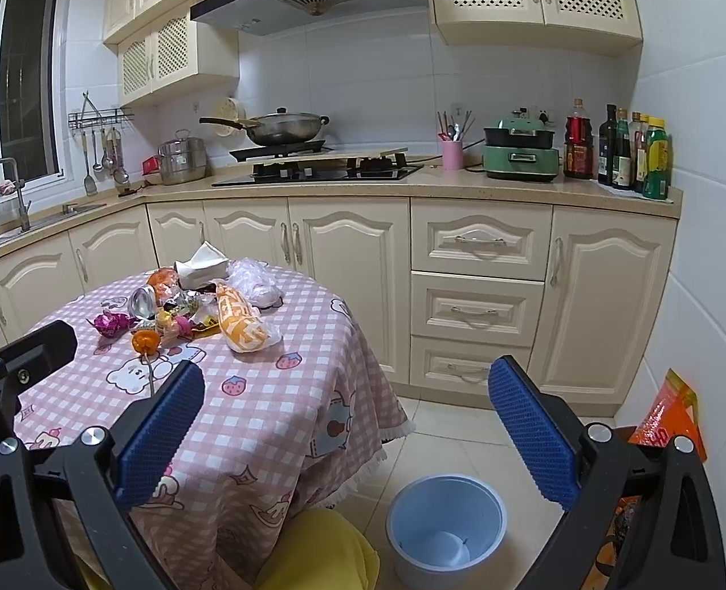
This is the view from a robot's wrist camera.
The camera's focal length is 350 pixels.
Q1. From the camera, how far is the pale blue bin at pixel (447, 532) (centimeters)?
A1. 76.5 cm

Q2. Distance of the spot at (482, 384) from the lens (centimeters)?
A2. 114.6 cm

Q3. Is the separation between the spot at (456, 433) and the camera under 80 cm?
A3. No

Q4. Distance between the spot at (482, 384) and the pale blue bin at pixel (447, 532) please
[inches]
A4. 20.9 in

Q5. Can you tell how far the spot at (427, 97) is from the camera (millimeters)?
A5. 1299 mm

